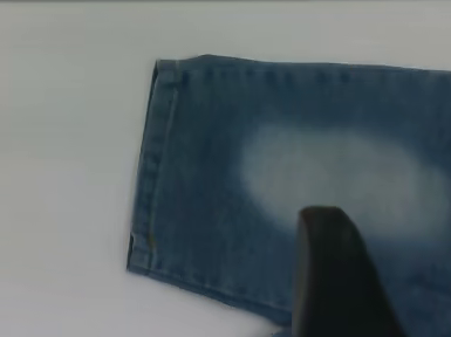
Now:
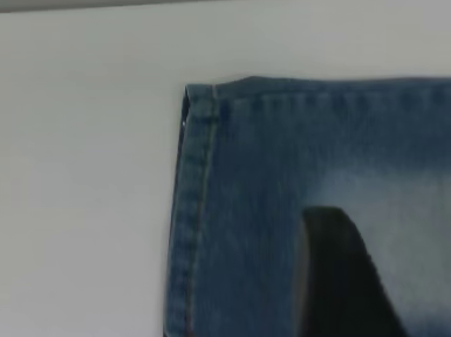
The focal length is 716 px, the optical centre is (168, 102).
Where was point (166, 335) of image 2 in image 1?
[132, 235]
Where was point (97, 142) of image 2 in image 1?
[85, 98]
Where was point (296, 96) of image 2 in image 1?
[239, 70]
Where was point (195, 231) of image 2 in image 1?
[157, 165]
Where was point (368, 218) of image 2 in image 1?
[287, 160]
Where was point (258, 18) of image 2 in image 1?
[213, 15]
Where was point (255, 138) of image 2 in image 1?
[206, 100]
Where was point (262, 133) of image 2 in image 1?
[212, 97]
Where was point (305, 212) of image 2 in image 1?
[240, 152]
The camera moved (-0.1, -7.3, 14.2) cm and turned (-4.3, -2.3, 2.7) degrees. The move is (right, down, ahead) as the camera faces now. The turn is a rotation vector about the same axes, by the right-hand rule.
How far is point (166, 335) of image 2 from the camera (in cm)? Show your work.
Same point in image 1: (132, 235)
Lens distortion: small
Without the rotation = (132, 235) rotated by (4.3, 2.3, -2.7) degrees = (166, 181)
Parallax in y = 181 − 335 = -154 px
Pixels from centre = 181 − 102 = 79 px
Depth = (focal length × move down − pixels from centre × move ahead) / parallax = (716 × (-7.3) − 79 × 14.2) / (-154) = (-5226.8 − 1121.8) / (-154) = -6348.6 / (-154) = 41.2 cm
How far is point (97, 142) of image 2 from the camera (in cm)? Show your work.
Same point in image 1: (85, 98)
Lens distortion: small
Without the rotation = (85, 98) rotated by (4.3, 2.3, -2.7) degrees = (112, 48)
Parallax in y = 48 − 142 = -94 px
Pixels from centre = 48 − 102 = -54 px
Depth = (focal length × move down − pixels from centre × move ahead) / parallax = (716 × (-7.3) − (-54) × 14.2) / (-94) = (-5226.8 − (-766.8)) / (-94) = -4460 / (-94) = 47.4 cm
